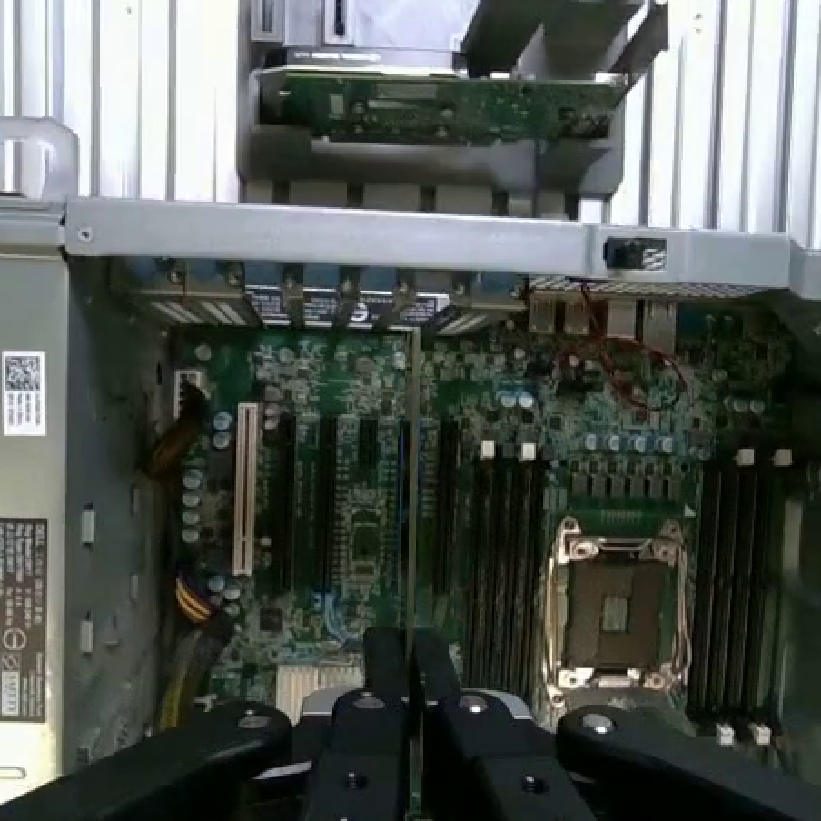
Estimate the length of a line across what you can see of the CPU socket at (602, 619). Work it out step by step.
Actual span: about 8.0 cm
Edges: (544, 616), (688, 624)
Span in the image = sqrt((688 - 544)^2 + (624 - 616)^2) = 144 px
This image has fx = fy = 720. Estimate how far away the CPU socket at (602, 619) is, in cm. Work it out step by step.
Distance from the camera = focal length * actual span / span in the image = 720 * 8.0 / 144 = 40.0 cm
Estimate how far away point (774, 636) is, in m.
0.390
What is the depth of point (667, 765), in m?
0.090
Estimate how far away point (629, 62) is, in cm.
29.6
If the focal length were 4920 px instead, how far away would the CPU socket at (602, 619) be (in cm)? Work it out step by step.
Distance from the camera = focal length * actual span / span in the image = 4920 * 8.0 / 144 = 273.3 cm
